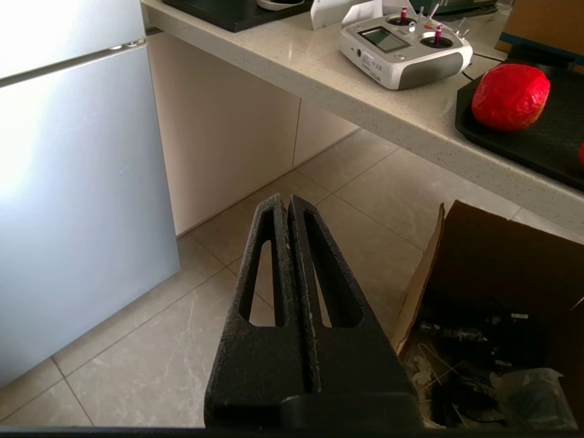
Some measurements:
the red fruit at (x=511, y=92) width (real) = 0.078 m
